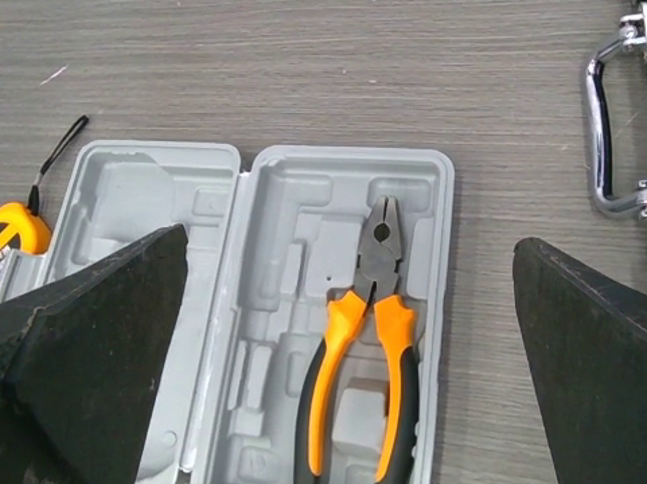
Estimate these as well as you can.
* **gripper advance to level with the grey case near (273, 217):** 12 cm
* **the pliers near (373, 293) distance from fingertips:** 17 cm
* **lateral correction for the grey case near (273, 217):** left
